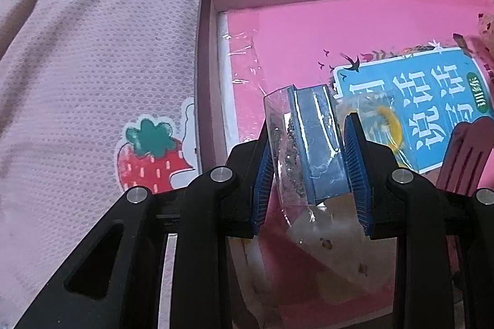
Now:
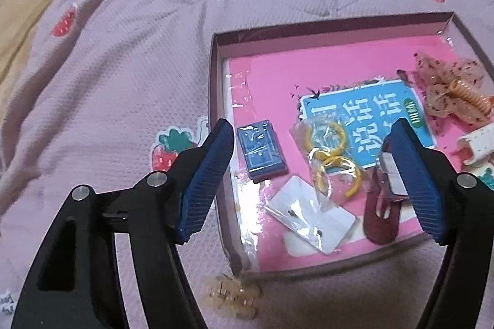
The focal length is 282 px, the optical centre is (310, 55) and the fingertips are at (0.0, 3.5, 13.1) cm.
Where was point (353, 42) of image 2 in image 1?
out of view
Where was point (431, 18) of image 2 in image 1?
out of view
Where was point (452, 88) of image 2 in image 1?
out of view
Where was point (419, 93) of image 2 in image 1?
[481, 66]
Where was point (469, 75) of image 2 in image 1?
out of view
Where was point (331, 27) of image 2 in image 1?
out of view
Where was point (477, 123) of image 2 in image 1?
out of view
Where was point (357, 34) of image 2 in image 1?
out of view
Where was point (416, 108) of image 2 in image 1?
[481, 85]
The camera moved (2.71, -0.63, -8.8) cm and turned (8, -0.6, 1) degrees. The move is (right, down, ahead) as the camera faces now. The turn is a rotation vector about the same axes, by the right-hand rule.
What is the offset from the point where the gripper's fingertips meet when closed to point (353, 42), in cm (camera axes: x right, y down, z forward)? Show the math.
Same point in image 1: out of view, so can't triangulate
Depth ≈ 32.7 cm
Right of the camera = (x - centre x) * depth / focal length = (353 - 310) * 32.7 / 282 = 5.0 cm
Down from the camera = (y - centre y) * depth / focal length = (42 - 55) * 32.7 / 282 = -1.5 cm
From the fingertips = (right, down, depth) - fingertips = (5.0, -1.5, 32.7) - (0.0, 3.5, 13.1) = (5.0, -5.0, 19.6) cm
If I closed now, would that point be between the fingertips? no
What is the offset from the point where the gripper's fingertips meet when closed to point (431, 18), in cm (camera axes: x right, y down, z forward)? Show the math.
Same point in image 1: out of view, so can't triangulate
Depth ≈ 33.5 cm
Right of the camera ≈ 15.5 cm
Down from the camera ≈ -4.7 cm
From the fingertips = (right, down, depth) - fingertips = (15.5, -4.7, 33.5) - (0.0, 3.5, 13.1) = (15.5, -8.2, 20.4) cm
If I closed now, would that point be between the fingertips? no
